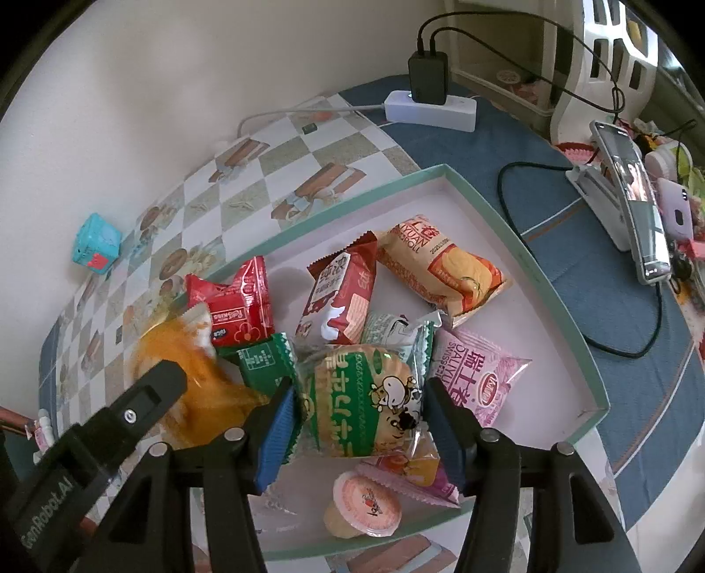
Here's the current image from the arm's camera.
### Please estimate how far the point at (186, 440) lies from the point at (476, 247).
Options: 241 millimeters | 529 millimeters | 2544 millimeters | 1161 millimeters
241 millimeters

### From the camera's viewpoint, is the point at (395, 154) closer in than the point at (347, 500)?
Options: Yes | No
No

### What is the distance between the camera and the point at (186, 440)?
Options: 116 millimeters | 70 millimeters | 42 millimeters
116 millimeters

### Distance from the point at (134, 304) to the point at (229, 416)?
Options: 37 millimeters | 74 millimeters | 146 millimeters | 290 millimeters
290 millimeters

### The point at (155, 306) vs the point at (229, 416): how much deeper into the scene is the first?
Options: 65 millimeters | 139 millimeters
139 millimeters

